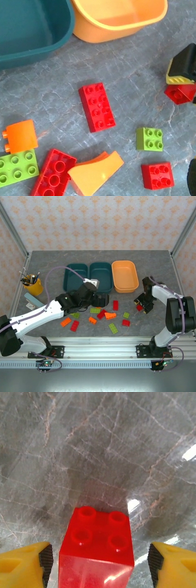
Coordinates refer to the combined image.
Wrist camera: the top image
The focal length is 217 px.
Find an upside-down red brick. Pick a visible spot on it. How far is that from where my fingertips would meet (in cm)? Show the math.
Where the fingertips would meet: at (83, 164), depth ≈ 9.4 cm
Upside-down red brick: at (51, 179), depth ≈ 24.7 cm
Forward = object depth - fingertip depth = 24.7 - 9.4 = 15.3 cm
Right of the fingertips ≈ -3.4 cm
Down from the fingertips ≈ 7.5 cm
Distance = √(forward² + right² + down²) = √(15.3² + (-3.4)² + 7.5²) = 17.4 cm
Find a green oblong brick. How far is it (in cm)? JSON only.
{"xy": [7, 172], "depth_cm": 24.1}
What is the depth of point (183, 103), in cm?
37.2
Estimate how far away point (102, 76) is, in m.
0.332
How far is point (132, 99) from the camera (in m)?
0.338
